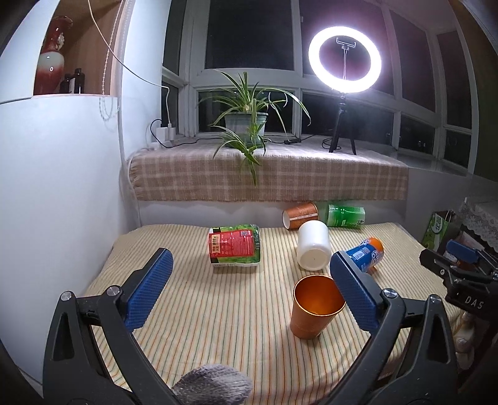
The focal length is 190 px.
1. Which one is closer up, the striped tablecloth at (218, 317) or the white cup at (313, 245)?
The striped tablecloth
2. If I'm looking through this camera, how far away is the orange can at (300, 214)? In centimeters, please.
Approximately 48.9 cm
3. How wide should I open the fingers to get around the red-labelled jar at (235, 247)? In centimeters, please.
Approximately 9.3 cm
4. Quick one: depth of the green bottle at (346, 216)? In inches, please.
Approximately 19.4 in
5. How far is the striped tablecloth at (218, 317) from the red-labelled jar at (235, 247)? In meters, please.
Approximately 0.129 m
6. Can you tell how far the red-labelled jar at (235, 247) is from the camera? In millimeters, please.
Approximately 335 mm
